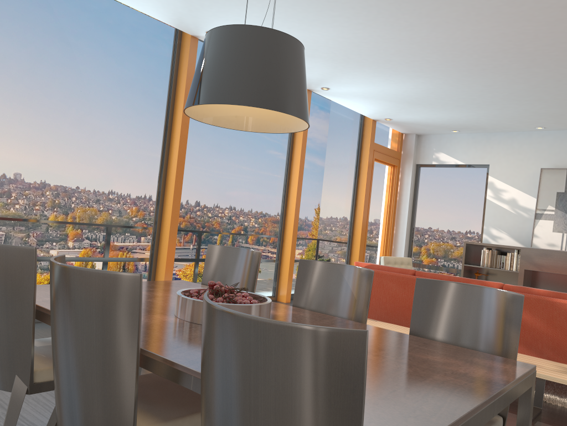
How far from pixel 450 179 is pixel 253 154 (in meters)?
4.42

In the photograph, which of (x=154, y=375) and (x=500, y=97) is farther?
(x=500, y=97)

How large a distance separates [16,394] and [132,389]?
2.48 ft

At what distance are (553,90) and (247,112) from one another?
17.1 ft

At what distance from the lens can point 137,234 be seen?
5.37m

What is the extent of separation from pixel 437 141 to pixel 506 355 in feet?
25.9

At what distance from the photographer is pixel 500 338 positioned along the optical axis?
2115 millimetres

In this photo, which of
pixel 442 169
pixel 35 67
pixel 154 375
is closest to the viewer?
pixel 154 375

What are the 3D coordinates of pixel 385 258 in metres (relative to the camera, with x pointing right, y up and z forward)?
(1.44, -0.71, 6.96)

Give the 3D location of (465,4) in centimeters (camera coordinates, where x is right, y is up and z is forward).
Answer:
(153, 172, 414)

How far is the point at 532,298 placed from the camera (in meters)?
3.79

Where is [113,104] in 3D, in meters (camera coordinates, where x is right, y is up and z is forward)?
(-1.75, 1.07, 5.06)

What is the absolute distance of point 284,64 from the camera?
6.63 ft

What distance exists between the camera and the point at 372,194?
9121 mm

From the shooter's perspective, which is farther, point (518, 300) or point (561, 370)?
point (561, 370)

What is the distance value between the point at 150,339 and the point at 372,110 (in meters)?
7.01

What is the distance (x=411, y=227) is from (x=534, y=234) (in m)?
2.33

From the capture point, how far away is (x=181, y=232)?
585cm

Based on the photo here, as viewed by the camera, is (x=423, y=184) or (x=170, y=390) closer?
(x=170, y=390)

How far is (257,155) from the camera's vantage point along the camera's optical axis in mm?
6783

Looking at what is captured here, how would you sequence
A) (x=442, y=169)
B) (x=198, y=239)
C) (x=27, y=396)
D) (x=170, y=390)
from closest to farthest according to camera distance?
(x=170, y=390), (x=27, y=396), (x=198, y=239), (x=442, y=169)

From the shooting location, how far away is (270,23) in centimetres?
497

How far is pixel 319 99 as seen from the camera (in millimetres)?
7820
